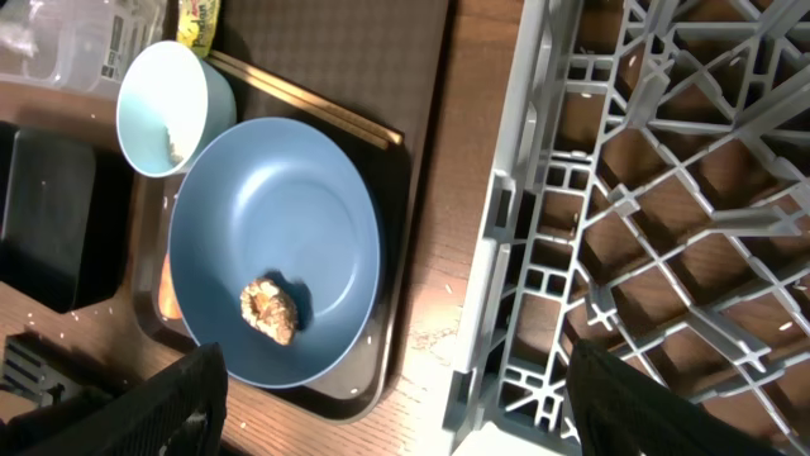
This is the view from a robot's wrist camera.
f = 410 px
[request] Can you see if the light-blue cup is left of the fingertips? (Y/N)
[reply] Y.
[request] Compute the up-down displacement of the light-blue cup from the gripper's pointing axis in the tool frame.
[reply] 1.7 cm up.
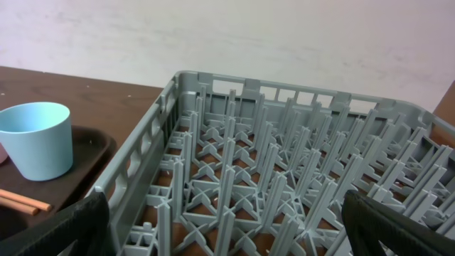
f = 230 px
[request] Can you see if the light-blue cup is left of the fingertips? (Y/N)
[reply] Y.
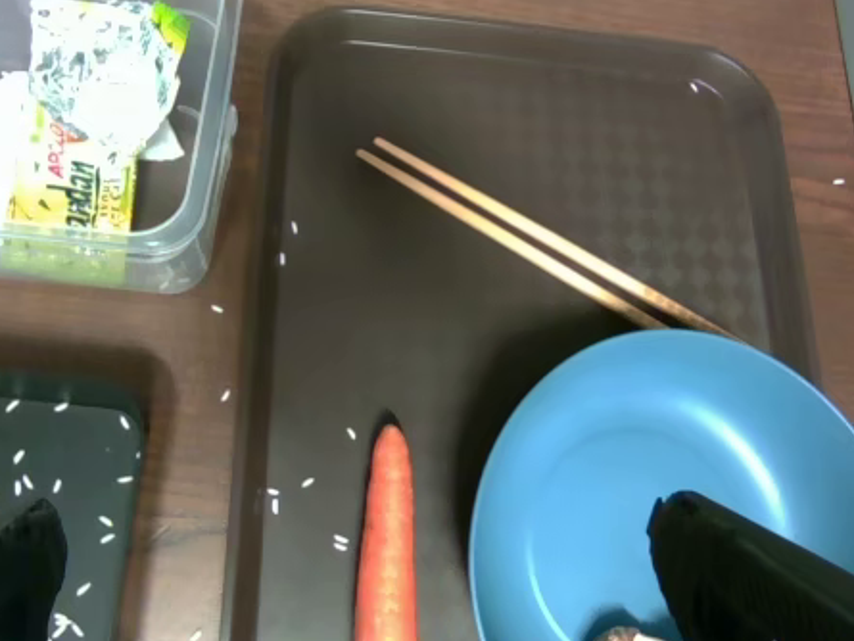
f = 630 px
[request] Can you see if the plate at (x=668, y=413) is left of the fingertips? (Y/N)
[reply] N.
